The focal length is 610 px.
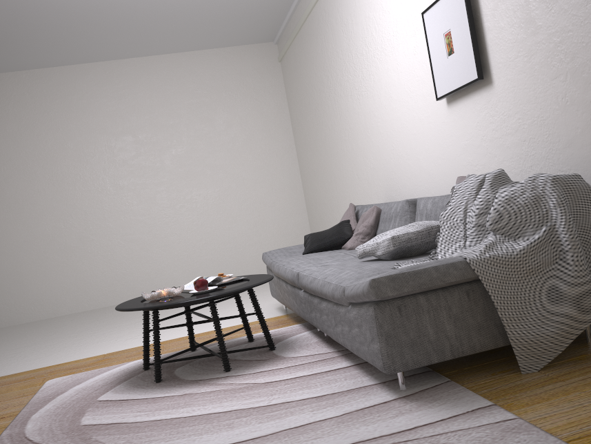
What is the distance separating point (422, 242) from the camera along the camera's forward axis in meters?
3.24

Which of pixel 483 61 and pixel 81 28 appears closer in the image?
pixel 483 61

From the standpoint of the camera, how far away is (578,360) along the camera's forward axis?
8.08 ft

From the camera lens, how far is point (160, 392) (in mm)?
3161

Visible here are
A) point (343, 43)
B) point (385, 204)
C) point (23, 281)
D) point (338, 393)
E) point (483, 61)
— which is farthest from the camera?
point (23, 281)

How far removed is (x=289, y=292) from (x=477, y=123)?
5.56 ft

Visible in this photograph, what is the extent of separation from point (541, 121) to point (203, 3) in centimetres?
471

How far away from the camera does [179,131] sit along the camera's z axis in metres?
8.39

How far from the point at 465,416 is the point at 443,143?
2.40 m

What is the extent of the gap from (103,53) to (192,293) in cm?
537

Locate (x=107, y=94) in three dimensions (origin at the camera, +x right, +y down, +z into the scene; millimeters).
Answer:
(-2505, -1699, 8218)

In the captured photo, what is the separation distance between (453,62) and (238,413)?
237cm

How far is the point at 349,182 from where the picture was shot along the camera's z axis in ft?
21.1

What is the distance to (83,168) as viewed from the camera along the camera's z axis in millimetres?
8148

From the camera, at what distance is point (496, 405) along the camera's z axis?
2131mm

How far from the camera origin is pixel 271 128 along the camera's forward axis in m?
8.63

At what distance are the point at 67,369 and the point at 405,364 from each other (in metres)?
2.81

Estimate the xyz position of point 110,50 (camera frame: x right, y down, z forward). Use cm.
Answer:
(-234, -217, 781)

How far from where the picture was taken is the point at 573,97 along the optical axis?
2736mm

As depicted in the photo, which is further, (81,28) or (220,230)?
(220,230)

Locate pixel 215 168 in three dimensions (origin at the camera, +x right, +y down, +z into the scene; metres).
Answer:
(-1.10, -0.74, 8.47)

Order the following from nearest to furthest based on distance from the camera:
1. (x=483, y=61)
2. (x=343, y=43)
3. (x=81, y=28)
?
(x=483, y=61), (x=343, y=43), (x=81, y=28)

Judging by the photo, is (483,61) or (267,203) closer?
(483,61)
